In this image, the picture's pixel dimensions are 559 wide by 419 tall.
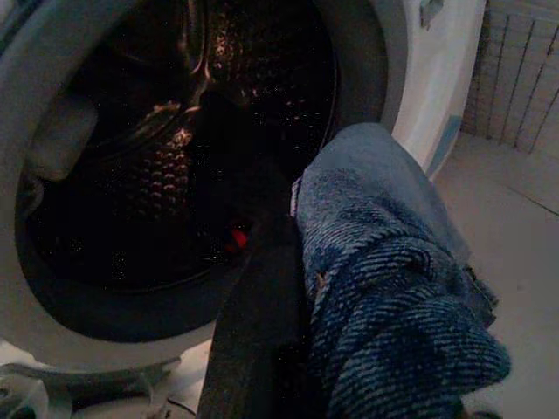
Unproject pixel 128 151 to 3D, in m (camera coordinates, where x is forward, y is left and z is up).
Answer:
(0.666, 0.292, 0.110)

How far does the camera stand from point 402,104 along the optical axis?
0.33m

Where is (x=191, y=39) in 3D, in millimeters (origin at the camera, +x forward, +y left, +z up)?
(644, 168, 310)

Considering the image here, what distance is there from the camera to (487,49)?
0.48 metres

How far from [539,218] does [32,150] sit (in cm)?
72.0

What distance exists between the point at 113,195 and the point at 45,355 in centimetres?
40.1

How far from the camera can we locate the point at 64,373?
25.4cm

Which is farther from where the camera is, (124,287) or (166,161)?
(166,161)

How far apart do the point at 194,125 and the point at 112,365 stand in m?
0.47

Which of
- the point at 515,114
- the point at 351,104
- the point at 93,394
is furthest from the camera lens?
the point at 515,114

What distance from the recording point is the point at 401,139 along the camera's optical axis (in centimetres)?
36.9

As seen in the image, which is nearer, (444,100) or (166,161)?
(444,100)

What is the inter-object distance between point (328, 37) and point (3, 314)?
0.33 m

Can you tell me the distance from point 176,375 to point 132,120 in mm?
482

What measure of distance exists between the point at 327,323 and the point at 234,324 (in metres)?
0.02

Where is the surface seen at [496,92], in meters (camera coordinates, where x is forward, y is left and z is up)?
(0.540, -0.326, 0.180)

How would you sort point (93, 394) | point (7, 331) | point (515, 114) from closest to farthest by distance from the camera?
point (7, 331)
point (93, 394)
point (515, 114)

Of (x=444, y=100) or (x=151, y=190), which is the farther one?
(x=151, y=190)

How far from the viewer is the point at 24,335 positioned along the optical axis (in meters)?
0.21

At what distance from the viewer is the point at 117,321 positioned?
0.987 ft

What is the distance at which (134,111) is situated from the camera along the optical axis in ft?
2.12

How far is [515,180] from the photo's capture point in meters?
0.65

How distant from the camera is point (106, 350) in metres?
0.27
